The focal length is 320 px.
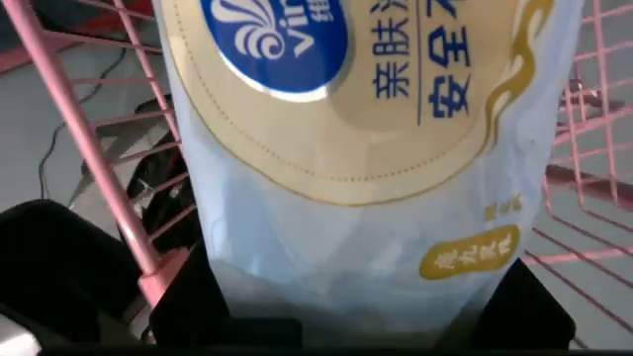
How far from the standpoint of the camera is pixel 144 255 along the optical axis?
0.15m

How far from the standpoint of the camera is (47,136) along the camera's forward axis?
949mm

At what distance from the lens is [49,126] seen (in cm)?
93.9

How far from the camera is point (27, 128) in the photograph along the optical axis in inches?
37.23

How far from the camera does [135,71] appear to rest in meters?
0.86

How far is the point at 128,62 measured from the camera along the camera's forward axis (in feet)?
2.80

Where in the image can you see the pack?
[357,198]

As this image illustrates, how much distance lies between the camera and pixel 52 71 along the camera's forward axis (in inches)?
5.15
